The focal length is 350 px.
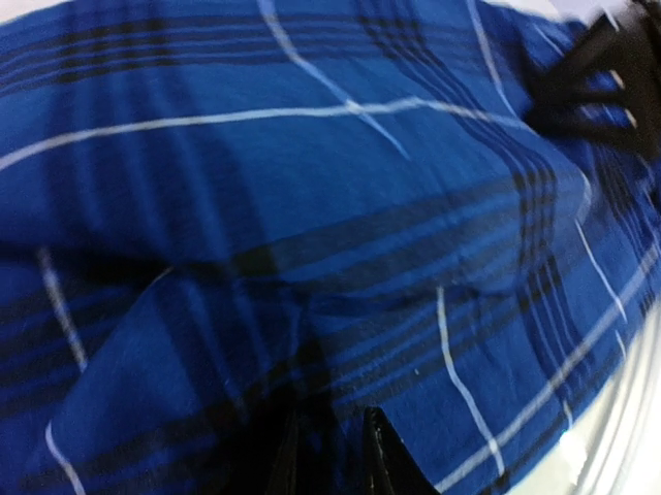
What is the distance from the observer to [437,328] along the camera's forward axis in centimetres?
11.8

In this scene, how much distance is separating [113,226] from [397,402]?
10.3 centimetres

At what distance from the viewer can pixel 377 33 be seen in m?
0.148

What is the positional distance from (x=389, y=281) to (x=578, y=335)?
0.107 m

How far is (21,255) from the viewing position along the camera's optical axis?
0.078 metres

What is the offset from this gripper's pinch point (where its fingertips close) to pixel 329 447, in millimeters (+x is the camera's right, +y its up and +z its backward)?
(0, -9, 0)

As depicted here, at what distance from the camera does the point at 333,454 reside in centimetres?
9.2

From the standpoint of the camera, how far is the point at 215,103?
109 millimetres

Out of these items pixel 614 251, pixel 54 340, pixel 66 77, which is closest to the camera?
pixel 54 340

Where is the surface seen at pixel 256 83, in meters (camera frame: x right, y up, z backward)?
(-0.026, 0.058, -0.117)

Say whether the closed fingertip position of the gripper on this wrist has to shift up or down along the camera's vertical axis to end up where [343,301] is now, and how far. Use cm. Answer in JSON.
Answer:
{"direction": "up", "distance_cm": 3.4}

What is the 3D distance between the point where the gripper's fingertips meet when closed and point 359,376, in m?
0.019

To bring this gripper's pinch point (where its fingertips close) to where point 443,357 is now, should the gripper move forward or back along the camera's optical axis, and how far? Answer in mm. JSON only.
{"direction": "forward", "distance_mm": 22}

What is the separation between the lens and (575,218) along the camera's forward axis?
0.514 feet

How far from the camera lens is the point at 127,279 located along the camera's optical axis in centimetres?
9.0

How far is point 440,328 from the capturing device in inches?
4.64

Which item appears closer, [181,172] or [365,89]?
[181,172]

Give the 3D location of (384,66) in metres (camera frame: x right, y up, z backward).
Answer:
(0.025, 0.079, -0.143)

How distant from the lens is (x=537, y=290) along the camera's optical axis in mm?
135

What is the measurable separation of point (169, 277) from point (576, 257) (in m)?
0.183

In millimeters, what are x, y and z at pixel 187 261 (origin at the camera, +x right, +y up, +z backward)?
(-40, -6, -95)

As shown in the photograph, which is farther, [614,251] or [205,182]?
[614,251]

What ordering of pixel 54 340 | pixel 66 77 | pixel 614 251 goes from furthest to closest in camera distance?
pixel 614 251, pixel 66 77, pixel 54 340

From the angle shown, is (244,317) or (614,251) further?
(614,251)

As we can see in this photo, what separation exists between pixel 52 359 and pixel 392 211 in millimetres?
117

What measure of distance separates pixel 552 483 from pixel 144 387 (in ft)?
0.608
